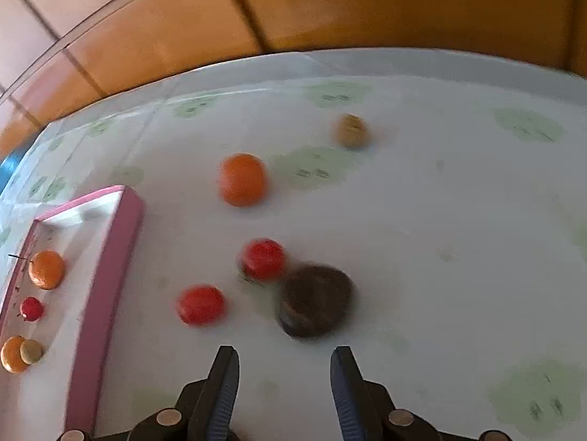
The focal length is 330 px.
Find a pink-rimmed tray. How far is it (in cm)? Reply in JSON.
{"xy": [29, 409], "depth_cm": 22.8}
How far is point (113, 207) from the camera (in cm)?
28.8
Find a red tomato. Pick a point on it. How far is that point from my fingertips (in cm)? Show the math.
Where the fingertips would meet: pixel (286, 358), depth ~ 12.9 cm
Red tomato: pixel (200, 305), depth ~ 19.6 cm
Ahead = object depth - fingertip depth = 19.6 - 12.9 = 6.7 cm
Right of the fingertips ~ -5.2 cm
Down from the fingertips ~ -1.3 cm
Straight-line distance = sqrt(ahead**2 + right**2 + down**2) = sqrt(6.7**2 + (-5.2)**2 + (-1.3)**2) = 8.6 cm
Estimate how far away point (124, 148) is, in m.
0.354
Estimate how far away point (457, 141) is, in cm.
20.9
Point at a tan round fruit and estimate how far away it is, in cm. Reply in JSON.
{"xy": [351, 132], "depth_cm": 22.2}
